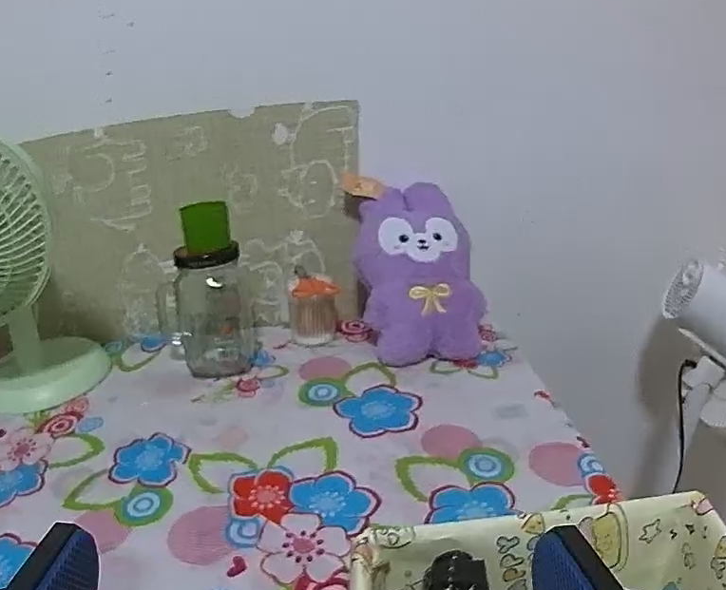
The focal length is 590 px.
Give me the depth of the point at (689, 577). Use millimeters.
=> Approximately 253 mm.
Report the depth value at the point at (223, 20). Use millimeters.
=> Approximately 631 mm.
The point at (695, 75) vs the point at (41, 513): is the first one farther from the camera? Answer yes or no.
=> Yes.
The point at (77, 298) vs the point at (433, 537): how much deeper into the scene is the first, in millimeters?
=> Approximately 458 mm.
Estimate the camera's range to the point at (353, 174). Use millimeters.
=> Approximately 714 mm.
How far is the point at (353, 174) located from the point at (695, 75), in millimeters?
=> Approximately 527 mm.
If you measured straight from the point at (77, 298) to the point at (689, 577) with a ruler, what would you get, in millimeters?
=> Approximately 738 mm.
